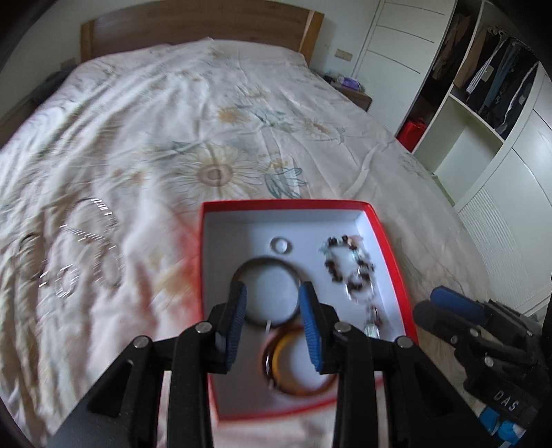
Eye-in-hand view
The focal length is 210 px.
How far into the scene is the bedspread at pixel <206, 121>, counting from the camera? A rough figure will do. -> about 37 centimetres
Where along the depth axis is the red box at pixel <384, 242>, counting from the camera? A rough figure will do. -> about 23 centimetres
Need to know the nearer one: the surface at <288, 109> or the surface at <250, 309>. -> the surface at <250, 309>
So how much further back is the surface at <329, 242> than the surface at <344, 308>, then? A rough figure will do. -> about 4 centimetres
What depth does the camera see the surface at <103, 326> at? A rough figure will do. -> about 14 centimetres
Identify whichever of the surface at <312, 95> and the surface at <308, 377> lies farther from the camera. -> the surface at <312, 95>
